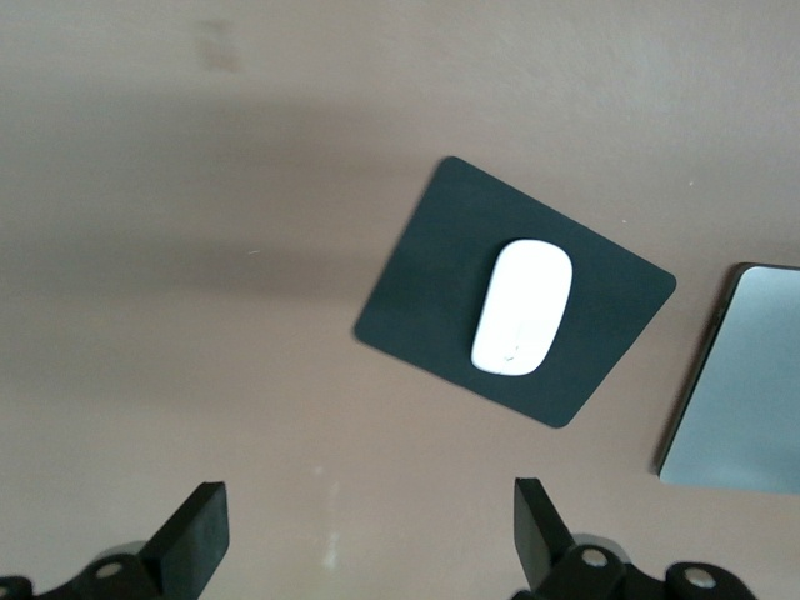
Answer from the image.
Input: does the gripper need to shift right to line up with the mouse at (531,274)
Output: yes
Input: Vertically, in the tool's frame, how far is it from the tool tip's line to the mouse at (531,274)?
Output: 6.8 centimeters up
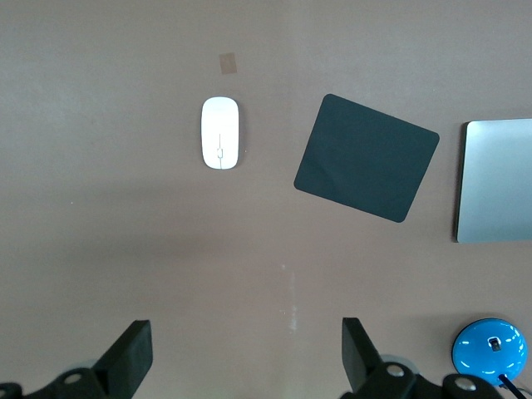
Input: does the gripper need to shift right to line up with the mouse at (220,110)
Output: no
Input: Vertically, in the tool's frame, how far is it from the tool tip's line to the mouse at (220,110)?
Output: 17.9 centimeters up
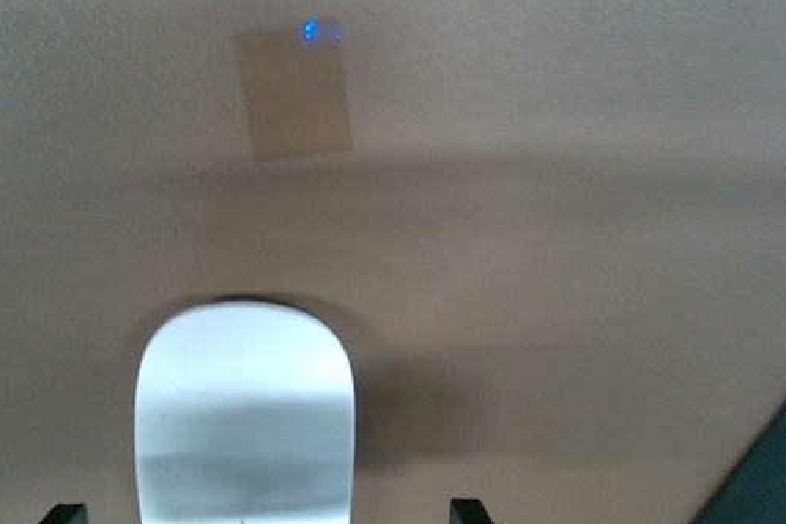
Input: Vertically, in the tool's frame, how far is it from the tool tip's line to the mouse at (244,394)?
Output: 3.1 centimeters up
